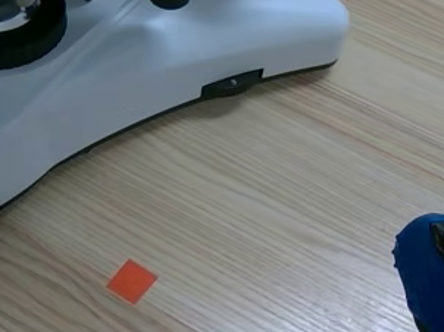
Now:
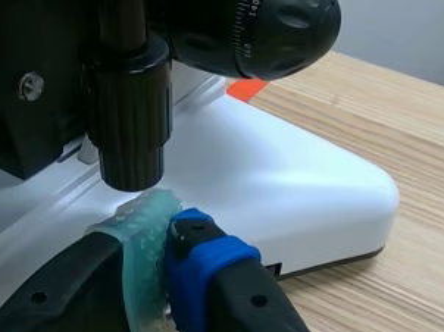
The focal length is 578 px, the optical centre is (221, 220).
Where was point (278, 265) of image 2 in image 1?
[260, 70]
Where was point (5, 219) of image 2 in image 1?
[79, 30]
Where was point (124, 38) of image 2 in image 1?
out of view
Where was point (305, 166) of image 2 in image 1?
out of view
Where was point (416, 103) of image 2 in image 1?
out of view
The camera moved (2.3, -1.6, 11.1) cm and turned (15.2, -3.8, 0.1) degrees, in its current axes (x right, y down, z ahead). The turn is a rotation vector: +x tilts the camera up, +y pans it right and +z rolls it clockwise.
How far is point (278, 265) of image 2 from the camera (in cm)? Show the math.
Match in image 1: (260, 70)
Lens distortion: small
Corrected for the turn = (260, 70) rotated by (-15.2, 3.8, -0.1) degrees = (297, 226)
Disparity in y = 226 - 265 = -39 px
Pixels from centre = 226 - 220 = 6 px
Depth = (focal length * move down - pixels from centre * move ahead) / disparity = (578 * (-1.6) - 6 * 11.1) / (-39) = (-924.8 - 66.6) / (-39) = -991.4 / (-39) = 25.4 cm
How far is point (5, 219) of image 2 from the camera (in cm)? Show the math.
Match in image 1: (79, 30)
Lens distortion: small
Corrected for the turn = (79, 30) rotated by (-15.2, 3.8, -0.1) degrees = (125, 191)
Disparity in x = 125 - 5 = 120 px
Pixels from centre = 125 - 221 = -96 px
Depth = (focal length * move right - pixels from centre * move ahead) / disparity = (578 * 2.3 - (-96) * 11.1) / 120 = (1329.4 - (-1065.6)) / 120 = 2395 / 120 = 20.0 cm
